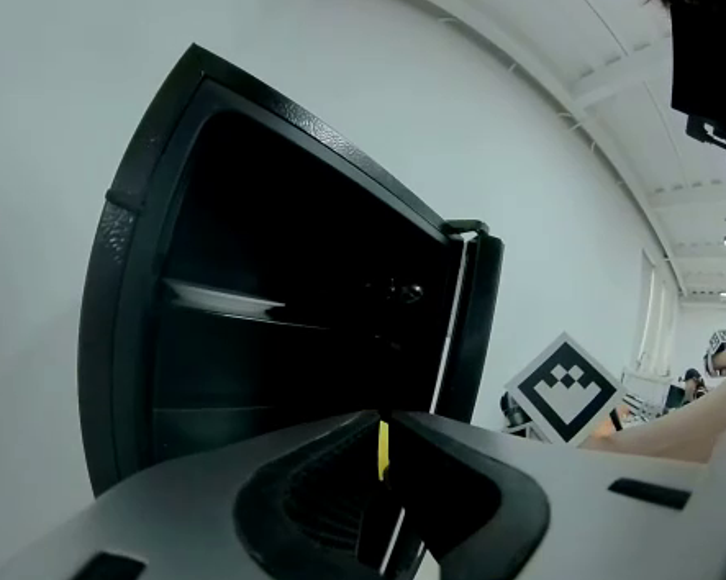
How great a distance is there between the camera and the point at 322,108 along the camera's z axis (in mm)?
870

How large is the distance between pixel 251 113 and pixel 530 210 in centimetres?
156.8

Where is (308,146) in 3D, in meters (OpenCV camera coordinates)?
(-0.044, -0.112, 0.176)

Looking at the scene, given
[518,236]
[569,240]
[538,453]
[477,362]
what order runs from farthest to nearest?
1. [569,240]
2. [518,236]
3. [477,362]
4. [538,453]

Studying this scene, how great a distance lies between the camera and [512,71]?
3.994 feet

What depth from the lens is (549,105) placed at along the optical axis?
1340mm

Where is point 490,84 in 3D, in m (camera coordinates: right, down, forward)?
(0.769, -1.291, 1.149)

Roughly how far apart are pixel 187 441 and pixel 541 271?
172.1cm

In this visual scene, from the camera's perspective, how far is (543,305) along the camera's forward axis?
1.299m

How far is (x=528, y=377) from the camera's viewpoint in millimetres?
147

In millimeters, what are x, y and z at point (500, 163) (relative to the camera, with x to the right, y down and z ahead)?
(755, -713, 1162)

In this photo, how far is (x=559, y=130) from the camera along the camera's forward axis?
1367 mm

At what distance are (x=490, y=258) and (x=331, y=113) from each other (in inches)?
36.74

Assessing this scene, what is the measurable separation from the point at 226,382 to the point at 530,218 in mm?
1596

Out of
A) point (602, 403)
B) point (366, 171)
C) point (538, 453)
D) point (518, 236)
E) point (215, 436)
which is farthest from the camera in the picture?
point (518, 236)

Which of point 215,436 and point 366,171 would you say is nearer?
point 366,171

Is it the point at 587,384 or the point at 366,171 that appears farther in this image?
the point at 366,171

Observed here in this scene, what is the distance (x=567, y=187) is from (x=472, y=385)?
6.305 ft

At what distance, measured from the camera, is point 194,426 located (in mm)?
380

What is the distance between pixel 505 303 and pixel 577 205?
3.733 feet

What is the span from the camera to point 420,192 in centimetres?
101.6

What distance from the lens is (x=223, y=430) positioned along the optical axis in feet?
1.375

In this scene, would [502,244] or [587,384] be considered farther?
[502,244]
